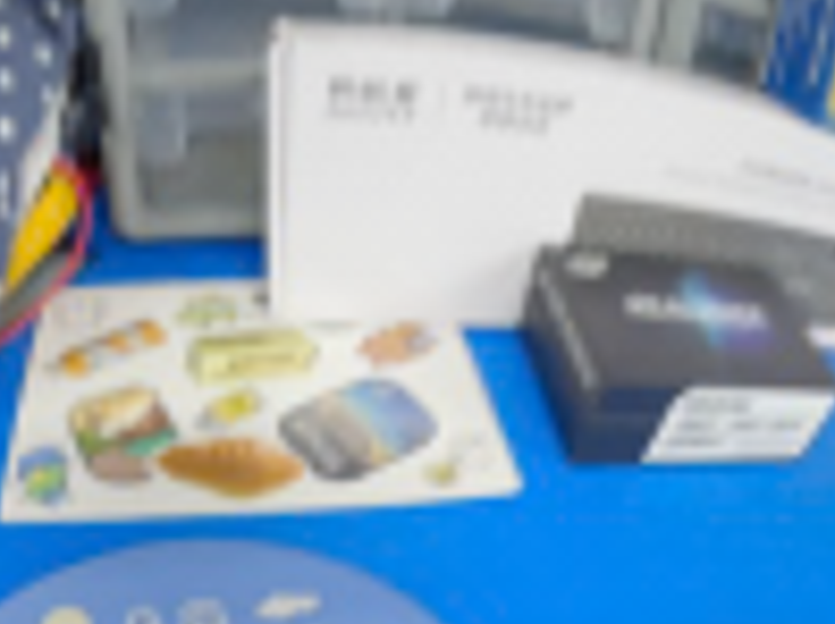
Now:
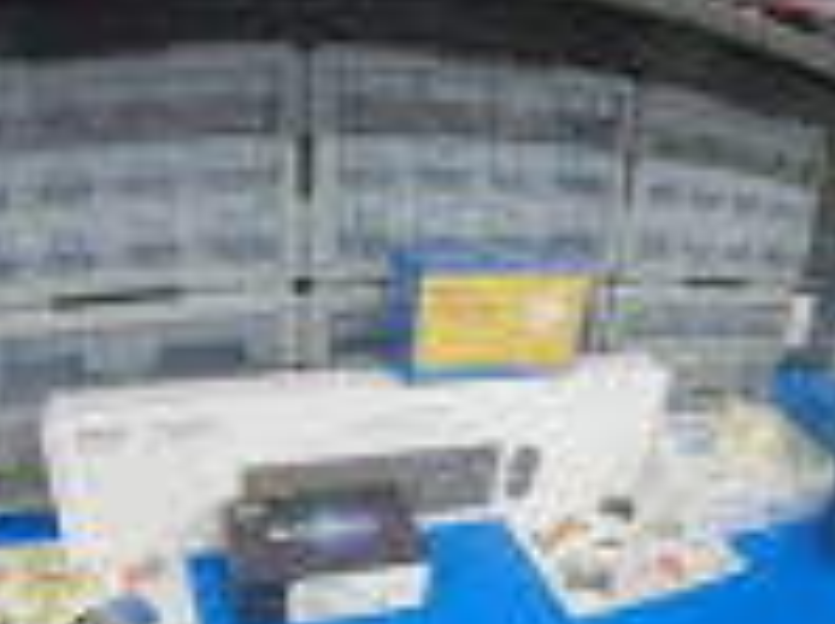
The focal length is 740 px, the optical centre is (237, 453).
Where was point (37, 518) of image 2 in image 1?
[214, 248]
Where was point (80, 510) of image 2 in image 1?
[315, 221]
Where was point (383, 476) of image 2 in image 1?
[756, 255]
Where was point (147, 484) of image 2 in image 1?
[433, 194]
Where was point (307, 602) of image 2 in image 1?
[683, 427]
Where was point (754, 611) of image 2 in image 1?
out of view
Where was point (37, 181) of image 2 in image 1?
out of view
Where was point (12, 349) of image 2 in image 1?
out of view
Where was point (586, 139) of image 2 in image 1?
out of view
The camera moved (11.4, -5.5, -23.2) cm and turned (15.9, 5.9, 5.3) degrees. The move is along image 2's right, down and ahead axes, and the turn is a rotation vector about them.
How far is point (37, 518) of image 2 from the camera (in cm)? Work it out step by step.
Same point in image 1: (214, 248)
Lens distortion: small
With the camera's turn undone = (214, 248) rotated by (-15.9, -5.9, -5.3) degrees = (130, 464)
Parallax in x = 130 - 37 = 93 px
Pixels from centre = 130 - 237 = -107 px
Depth = (focal length · move right - pixels from centre · move ahead) / parallax = (740 · 11.4 - (-107) · (-23.2)) / 93 = (8436 - 2482.4) / 93 = 5953.6 / 93 = 64.0 cm
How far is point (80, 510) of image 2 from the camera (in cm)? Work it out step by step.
Same point in image 1: (315, 221)
Lens distortion: small
With the camera's turn undone = (315, 221) rotated by (-15.9, -5.9, -5.3) degrees = (225, 432)
Parallax in x = 225 - 80 = 145 px
Pixels from centre = 225 - 237 = -12 px
Depth = (focal length · move right - pixels from centre · move ahead) / parallax = (740 · 11.4 - (-12) · (-23.2)) / 145 = (8436 - 278.4) / 145 = 8157.6 / 145 = 56.3 cm
